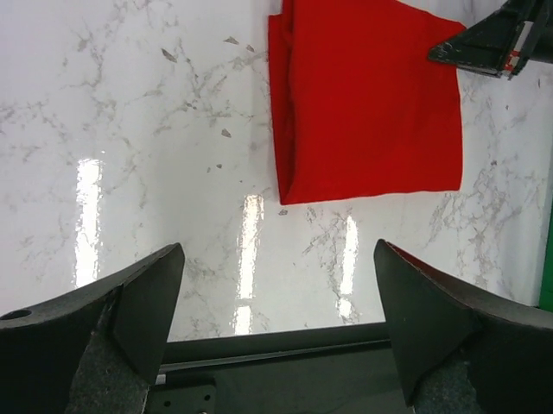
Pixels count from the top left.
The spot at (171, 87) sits 318 millimeters from the camera.
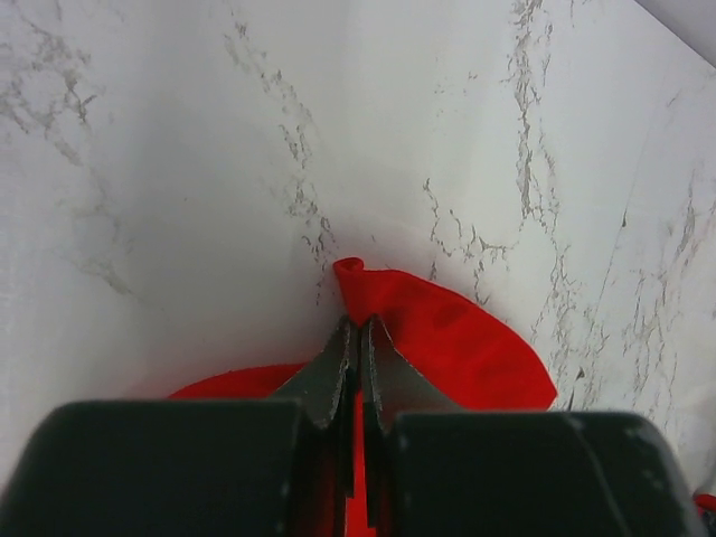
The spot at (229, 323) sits 131 millimeters from the camera.
